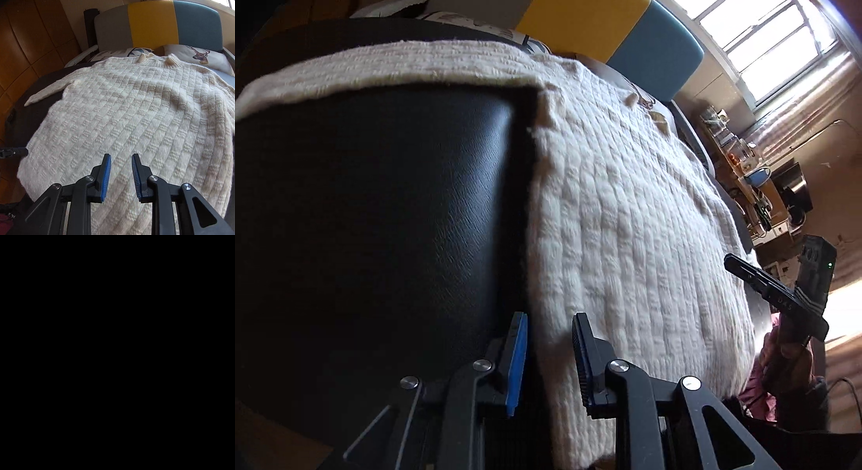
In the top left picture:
need distance the cream knitted sweater at (132, 112) to the patterned pillow at (123, 51)
[A] 10.9 inches
[B] 27.8 inches
[C] 17.4 inches
Answer: B
need distance the point at (173, 66) to the deer-print pillow at (200, 55)
[A] 17.7 inches
[B] 9.7 inches
Answer: A
Find the distance between the point at (127, 40) and the point at (44, 168).
[A] 40.2 inches
[B] 62.4 inches
Answer: A
Camera-to-cream knitted sweater at (132, 112) range?
[A] 13.8 inches
[B] 24.2 inches
[C] 7.9 inches
Answer: C
Depth estimate for the deer-print pillow at (200, 55), please.
[A] 142.8 inches
[B] 18.5 inches
[C] 36.5 inches
[D] 72.2 inches
Answer: B
Along the viewing direction, how far away is the patterned pillow at (123, 51)?
[A] 15.3 inches
[B] 28.5 inches
Answer: B
Give the depth of the point at (53, 130) relative to the camera.
[A] 23.9 inches
[B] 14.5 inches
[C] 8.8 inches
[D] 39.5 inches
Answer: C
Estimate depth: the point at (160, 84).
[A] 9.2 inches
[B] 5.6 inches
[C] 15.0 inches
Answer: A
